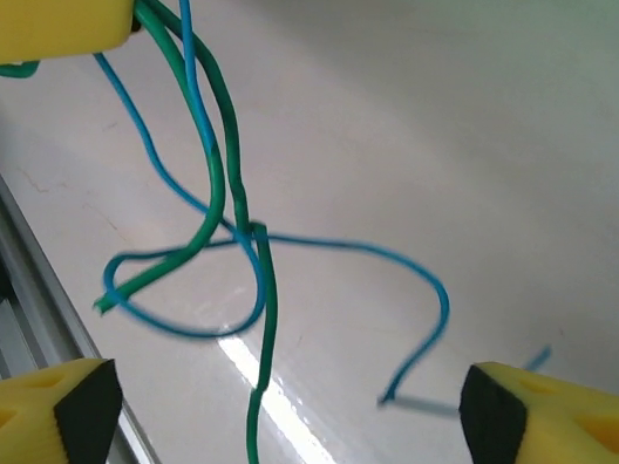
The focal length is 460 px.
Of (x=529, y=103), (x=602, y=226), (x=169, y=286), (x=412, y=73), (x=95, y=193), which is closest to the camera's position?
(x=602, y=226)

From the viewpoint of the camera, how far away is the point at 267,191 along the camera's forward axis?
0.807ft

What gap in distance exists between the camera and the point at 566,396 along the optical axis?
0.08 m

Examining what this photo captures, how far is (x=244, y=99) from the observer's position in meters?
0.27

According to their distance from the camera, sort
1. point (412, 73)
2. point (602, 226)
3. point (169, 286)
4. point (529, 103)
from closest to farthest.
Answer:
point (602, 226), point (529, 103), point (412, 73), point (169, 286)

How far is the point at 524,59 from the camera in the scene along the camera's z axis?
20.9 cm

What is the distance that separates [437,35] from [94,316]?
24.9 cm

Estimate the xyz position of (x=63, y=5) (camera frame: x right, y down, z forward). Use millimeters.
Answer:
(-41, -37, 72)

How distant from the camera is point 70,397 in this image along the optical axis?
0.242 ft

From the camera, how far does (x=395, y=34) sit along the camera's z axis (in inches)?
9.38

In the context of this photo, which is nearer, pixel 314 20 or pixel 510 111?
pixel 510 111

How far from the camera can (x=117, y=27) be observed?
0.259 ft

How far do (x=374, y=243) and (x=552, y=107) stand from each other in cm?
9.6

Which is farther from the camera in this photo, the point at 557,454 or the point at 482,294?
the point at 482,294

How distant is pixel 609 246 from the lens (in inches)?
7.10

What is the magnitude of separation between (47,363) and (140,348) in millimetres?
75

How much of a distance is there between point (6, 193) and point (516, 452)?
1.245 ft

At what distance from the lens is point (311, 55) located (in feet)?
0.84

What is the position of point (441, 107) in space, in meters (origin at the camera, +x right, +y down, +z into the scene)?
(0.062, -0.059, 0.219)

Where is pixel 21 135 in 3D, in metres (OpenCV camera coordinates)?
(-0.229, -0.077, 0.350)

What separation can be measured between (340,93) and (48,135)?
23.4 centimetres

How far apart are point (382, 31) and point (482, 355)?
16.7 cm
